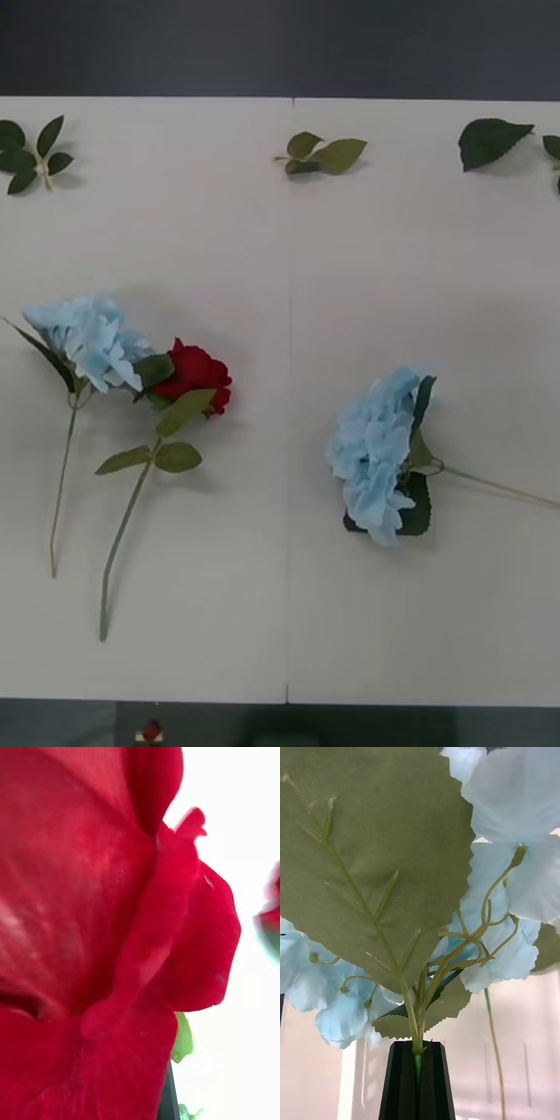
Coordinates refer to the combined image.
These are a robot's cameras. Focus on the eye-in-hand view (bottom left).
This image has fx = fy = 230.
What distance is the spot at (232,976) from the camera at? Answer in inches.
I'd estimate 10.3 in.
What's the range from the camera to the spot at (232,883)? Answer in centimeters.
The depth is 23.3 cm.
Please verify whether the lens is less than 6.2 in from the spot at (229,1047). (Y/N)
N
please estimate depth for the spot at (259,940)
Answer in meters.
Maybe 0.250 m.
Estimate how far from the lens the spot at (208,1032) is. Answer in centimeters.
Depth: 28.3 cm.
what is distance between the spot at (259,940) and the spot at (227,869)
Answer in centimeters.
Just about 8.6 cm.
